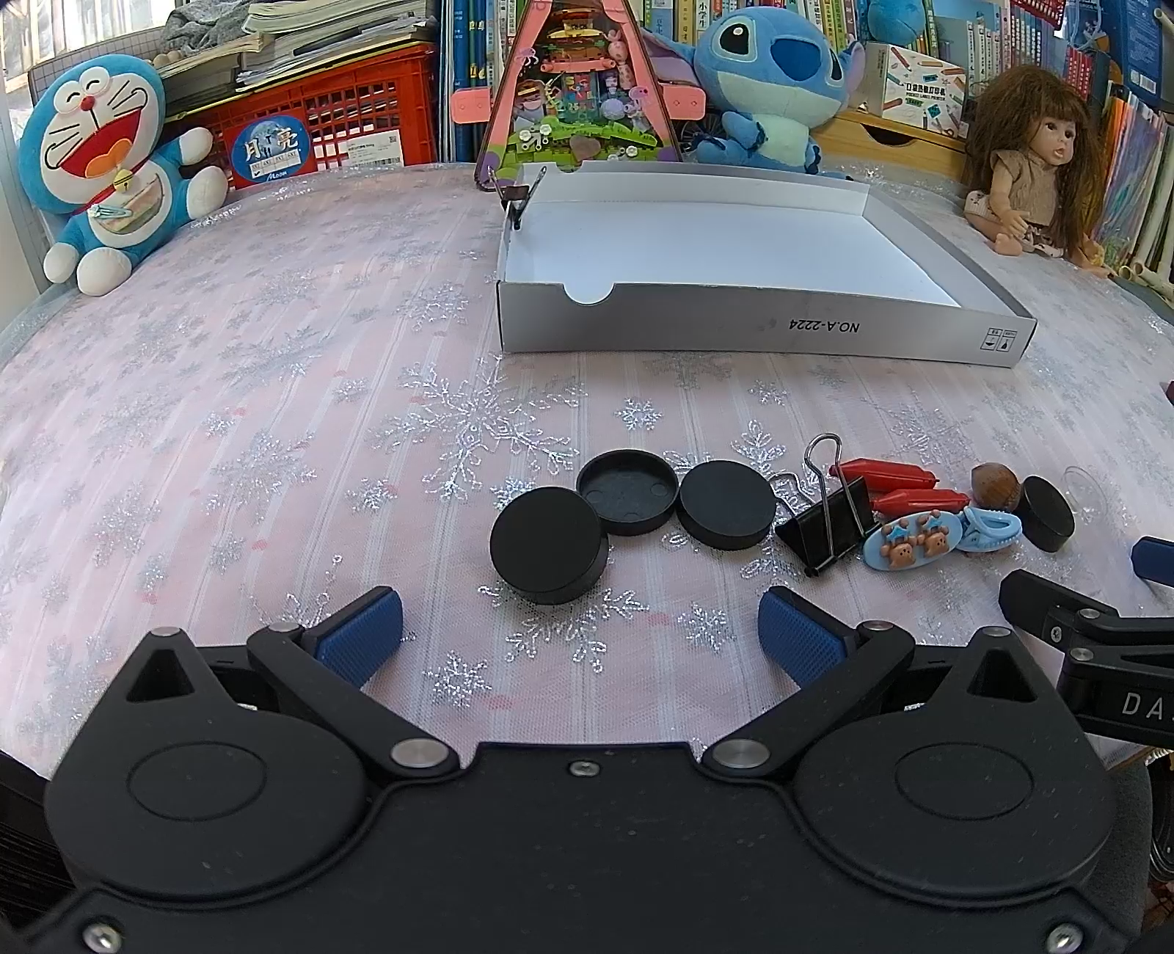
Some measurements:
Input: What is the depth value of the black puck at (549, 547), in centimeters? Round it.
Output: about 15 centimeters
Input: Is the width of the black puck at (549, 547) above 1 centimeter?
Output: yes
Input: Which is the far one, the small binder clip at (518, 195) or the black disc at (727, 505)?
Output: the small binder clip
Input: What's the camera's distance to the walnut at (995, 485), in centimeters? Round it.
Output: about 17 centimeters
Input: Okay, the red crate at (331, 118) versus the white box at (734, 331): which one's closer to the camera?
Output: the white box
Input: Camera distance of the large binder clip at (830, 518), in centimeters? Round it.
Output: about 16 centimeters
